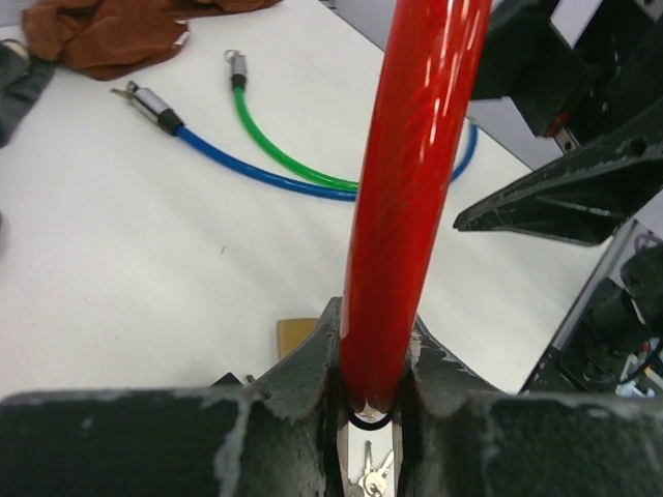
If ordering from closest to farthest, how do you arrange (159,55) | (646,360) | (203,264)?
1. (203,264)
2. (646,360)
3. (159,55)

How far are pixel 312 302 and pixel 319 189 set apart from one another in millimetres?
150

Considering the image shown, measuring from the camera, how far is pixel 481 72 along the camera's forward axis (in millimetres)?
248

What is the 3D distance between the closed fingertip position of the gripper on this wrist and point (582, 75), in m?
0.176

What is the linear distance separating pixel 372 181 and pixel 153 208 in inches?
16.94

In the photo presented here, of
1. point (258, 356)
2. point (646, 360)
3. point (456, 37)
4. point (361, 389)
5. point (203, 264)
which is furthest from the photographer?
point (646, 360)

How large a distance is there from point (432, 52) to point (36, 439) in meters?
0.062

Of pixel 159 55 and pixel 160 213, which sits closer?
pixel 160 213

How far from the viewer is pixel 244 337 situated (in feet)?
1.324

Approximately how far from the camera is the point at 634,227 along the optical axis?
2.294 ft

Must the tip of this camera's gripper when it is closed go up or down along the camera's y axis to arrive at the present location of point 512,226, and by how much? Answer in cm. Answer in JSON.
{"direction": "up", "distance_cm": 3.0}

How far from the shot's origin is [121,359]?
1.202 ft

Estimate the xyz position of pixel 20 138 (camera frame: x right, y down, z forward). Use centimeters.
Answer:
(-30.2, -10.8, 46.9)

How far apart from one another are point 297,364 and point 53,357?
0.337 meters

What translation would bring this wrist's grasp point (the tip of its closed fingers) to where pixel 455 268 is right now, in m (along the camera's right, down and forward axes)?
(0.135, 0.005, 0.375)

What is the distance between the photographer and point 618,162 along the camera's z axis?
0.173 metres

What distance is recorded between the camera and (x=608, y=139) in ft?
0.582

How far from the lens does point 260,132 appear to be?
56.5cm

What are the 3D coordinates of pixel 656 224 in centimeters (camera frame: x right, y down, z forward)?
(54.8, -4.1, 69.7)

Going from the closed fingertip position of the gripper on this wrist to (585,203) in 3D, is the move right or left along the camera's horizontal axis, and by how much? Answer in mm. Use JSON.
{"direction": "right", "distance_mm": 106}

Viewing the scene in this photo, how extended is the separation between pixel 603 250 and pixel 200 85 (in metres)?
0.618

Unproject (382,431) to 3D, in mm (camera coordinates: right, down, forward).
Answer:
(45, 158, 382)

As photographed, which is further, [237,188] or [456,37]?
[237,188]

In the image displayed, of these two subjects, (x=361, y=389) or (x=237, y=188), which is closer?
(x=361, y=389)

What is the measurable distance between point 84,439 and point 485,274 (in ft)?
1.768

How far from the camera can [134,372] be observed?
363 millimetres

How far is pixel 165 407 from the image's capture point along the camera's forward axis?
3.5 centimetres
